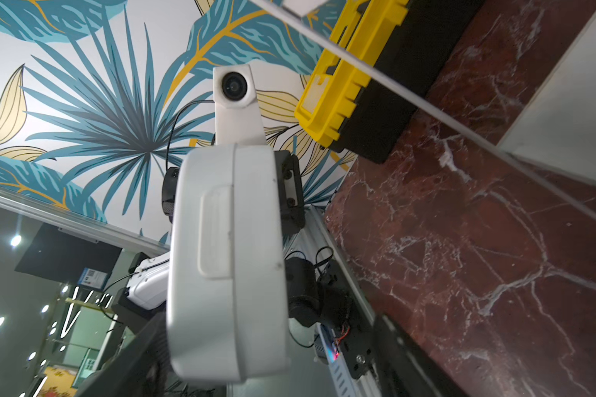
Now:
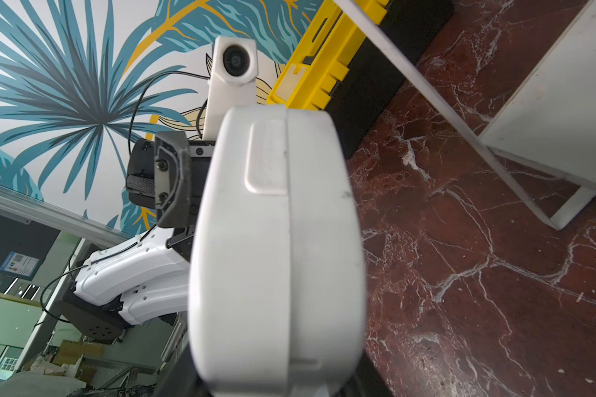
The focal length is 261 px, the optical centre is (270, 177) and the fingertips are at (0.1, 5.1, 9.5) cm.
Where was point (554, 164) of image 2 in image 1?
[579, 171]
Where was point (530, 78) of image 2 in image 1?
[553, 76]
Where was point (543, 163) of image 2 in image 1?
[568, 170]
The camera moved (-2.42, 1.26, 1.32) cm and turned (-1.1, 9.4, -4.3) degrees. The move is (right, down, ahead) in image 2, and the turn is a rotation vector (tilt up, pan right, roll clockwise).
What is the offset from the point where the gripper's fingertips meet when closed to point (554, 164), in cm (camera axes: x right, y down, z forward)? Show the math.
Same point in image 1: (579, 171)
Lens distortion: small
With the camera's turn undone = (579, 171) rotated by (1.1, -9.4, 4.3) degrees = (492, 185)
Disparity in x = 492 - 554 = -62 px
Pixels from centre = 492 - 270 = 222 px
Depth = (focal length * move right - pixels from centre * move ahead) / disparity = (261 * (-2.42) - 222 * 1.32) / (-62) = (-631.62 - 293.04) / (-62) = -924.66 / (-62) = 14.9 cm
Right of the camera = (x - centre x) * depth / focal length = (554 - 270) * 14.9 / 261 = 16.2 cm
Down from the camera = (y - centre y) * depth / focal length = (164 - 177) * 14.9 / 261 = -0.7 cm
From the fingertips = (right, down, depth) - fingertips = (16.2, -0.7, 14.9) - (0.1, 5.1, 9.5) = (16.1, -5.8, 5.4) cm
If I closed now, would that point be between the fingertips? no
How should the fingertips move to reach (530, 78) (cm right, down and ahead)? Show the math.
Same point in image 1: (553, 76)
Lens distortion: small
With the camera's turn undone = (553, 76) rotated by (1.1, -9.4, 4.3) degrees = (480, 102)
Disparity in x = 480 - 530 = -50 px
Pixels from centre = 480 - 270 = 210 px
Depth = (focal length * move right - pixels from centre * move ahead) / disparity = (261 * (-2.42) - 210 * 1.32) / (-50) = (-631.62 - 277.2) / (-50) = -908.82 / (-50) = 18.2 cm
Right of the camera: about 18.3 cm
Down from the camera: about -6.5 cm
From the fingertips = (right, down, depth) - fingertips = (18.3, -6.5, 18.2) - (0.1, 5.1, 9.5) = (18.2, -11.6, 8.7) cm
If I closed now, would that point be between the fingertips? no
